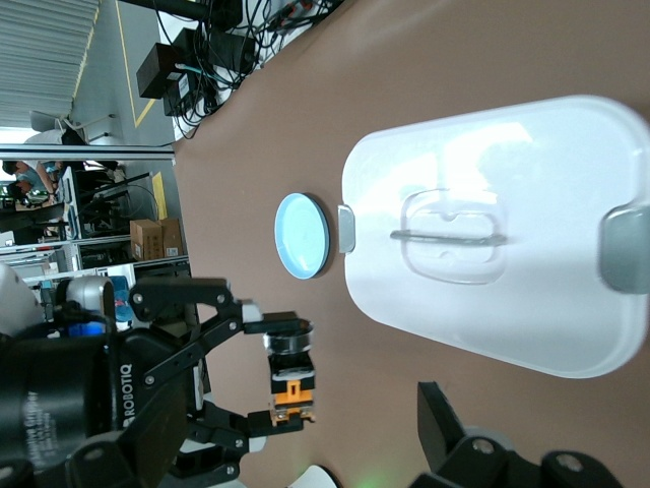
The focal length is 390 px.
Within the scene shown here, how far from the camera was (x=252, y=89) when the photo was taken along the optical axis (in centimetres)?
94.7

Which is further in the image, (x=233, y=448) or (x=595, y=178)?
(x=595, y=178)

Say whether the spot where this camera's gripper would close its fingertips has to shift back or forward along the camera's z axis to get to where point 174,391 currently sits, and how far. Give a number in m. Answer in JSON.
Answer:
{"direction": "back", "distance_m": 0.024}

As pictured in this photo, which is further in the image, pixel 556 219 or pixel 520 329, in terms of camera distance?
pixel 520 329

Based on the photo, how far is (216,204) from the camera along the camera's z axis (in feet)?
3.899

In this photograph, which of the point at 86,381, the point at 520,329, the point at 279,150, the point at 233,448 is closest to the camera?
the point at 86,381

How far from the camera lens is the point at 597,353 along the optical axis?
31.1 centimetres

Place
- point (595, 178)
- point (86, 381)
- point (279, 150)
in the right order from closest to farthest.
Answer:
1. point (86, 381)
2. point (595, 178)
3. point (279, 150)

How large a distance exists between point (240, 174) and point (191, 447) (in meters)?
0.865

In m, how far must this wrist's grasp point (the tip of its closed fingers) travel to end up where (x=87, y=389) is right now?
0.123

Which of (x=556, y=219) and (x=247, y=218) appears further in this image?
(x=247, y=218)

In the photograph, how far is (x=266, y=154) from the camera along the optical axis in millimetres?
937

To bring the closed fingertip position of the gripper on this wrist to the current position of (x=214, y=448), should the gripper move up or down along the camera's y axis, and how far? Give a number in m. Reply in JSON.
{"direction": "down", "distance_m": 0.077}

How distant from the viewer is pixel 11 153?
1.120 m

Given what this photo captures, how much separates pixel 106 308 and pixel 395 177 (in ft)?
1.048

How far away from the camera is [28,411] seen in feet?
0.632

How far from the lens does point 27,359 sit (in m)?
0.204

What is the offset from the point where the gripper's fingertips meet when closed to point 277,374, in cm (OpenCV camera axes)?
(-2.3, 2.7, 10.1)

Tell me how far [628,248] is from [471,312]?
15.3cm

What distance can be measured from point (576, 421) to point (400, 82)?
52.4cm

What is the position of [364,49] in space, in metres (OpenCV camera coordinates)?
(0.062, -0.330, 0.658)

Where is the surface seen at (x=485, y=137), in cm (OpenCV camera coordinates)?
(14.8, -10.0, 36.4)

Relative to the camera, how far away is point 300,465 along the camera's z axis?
1003 millimetres

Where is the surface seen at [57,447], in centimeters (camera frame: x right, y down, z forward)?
(-13.5, 10.1, 19.5)

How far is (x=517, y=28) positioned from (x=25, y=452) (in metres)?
0.597

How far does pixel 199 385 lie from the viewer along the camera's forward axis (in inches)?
10.02

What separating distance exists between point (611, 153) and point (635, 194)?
0.113 feet
